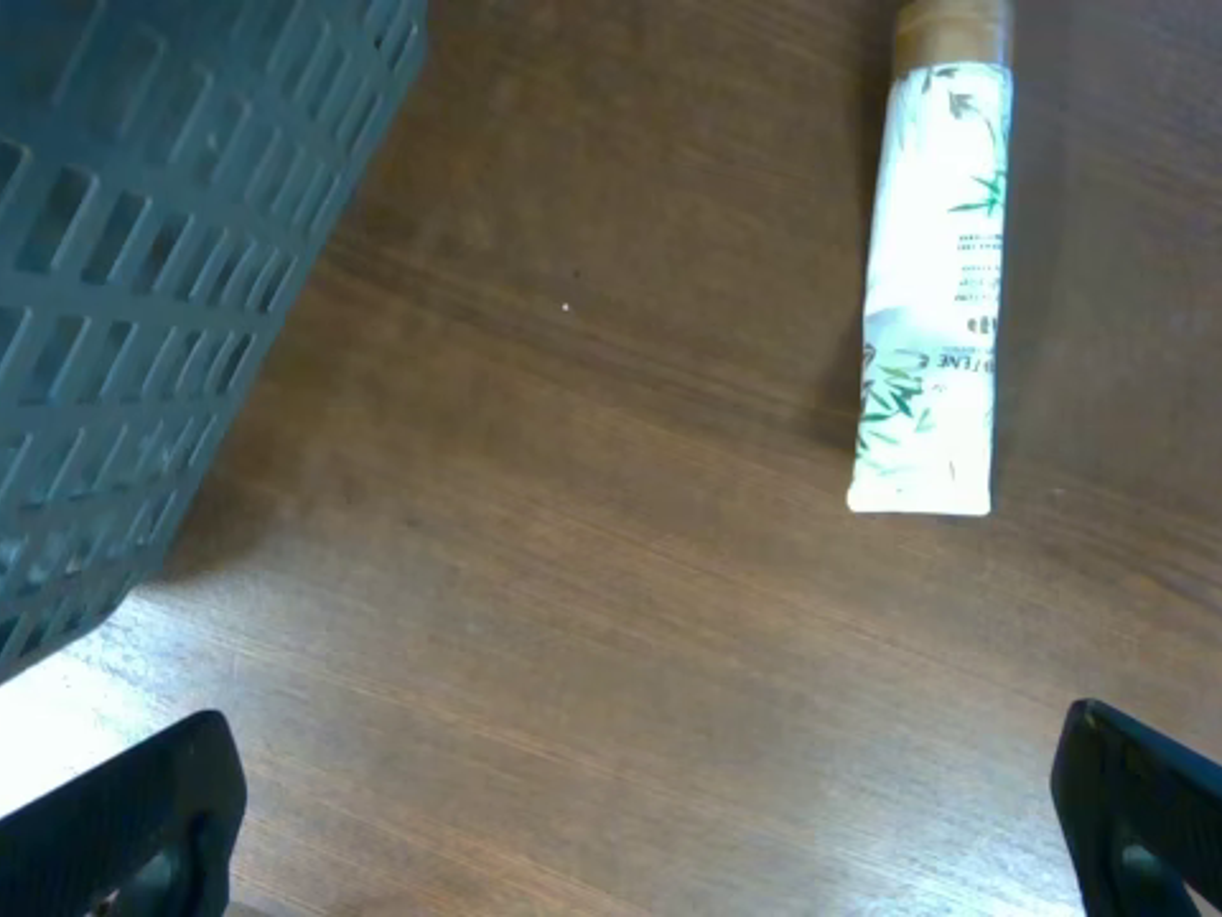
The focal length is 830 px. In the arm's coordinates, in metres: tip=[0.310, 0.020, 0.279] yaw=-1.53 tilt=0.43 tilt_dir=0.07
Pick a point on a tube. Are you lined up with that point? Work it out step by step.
Tube: pixel (943, 174)
Where the gripper would land: (661, 518)
Gap right in the picture: about 0.111 m
Gap up in the picture: about 0.144 m
Picture right, in the arm's axes = (cos(yaw), sin(yaw)) = (cos(-1.53), sin(-1.53)) = (0.041, -0.999)
Picture up, in the arm's axes = (-sin(yaw), cos(yaw)) = (0.999, 0.041)
Move = gap right * picture right + gap up * picture up = 0.111 * (0.041, -0.999) + 0.144 * (0.999, 0.041) = (0.148, -0.105) m
New position = tip + move = (0.310, 0.020) + (0.148, -0.105) = (0.458, -0.085) m
Distance to move = sqrt(0.148^2 + (-0.105)^2) = 0.181 m
Lined up (within 0.02 m)? 0.181 >= 0.02, so no
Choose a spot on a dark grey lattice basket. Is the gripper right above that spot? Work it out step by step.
Dark grey lattice basket: pixel (105, 151)
Where the gripper would land: (661, 518)
Gap right in the picture: about -0.136 m
Gap up in the picture: about 0.106 m
Picture right, in the arm's axes = (cos(yaw), sin(yaw)) = (cos(-1.53), sin(-1.53)) = (0.041, -0.999)
Picture up, in the arm's axes = (-sin(yaw), cos(yaw)) = (0.999, 0.041)
Move = gap right * picture right + gap up * picture up = -0.136 * (0.041, -0.999) + 0.106 * (0.999, 0.041) = (0.100, 0.140) m
New position = tip + move = (0.310, 0.020) + (0.100, 0.140) = (0.410, 0.160) m
Distance to move = sqrt(0.100^2 + 0.140^2) = 0.172 m
Lined up (within 0.02 m)? 0.172 >= 0.02, so no
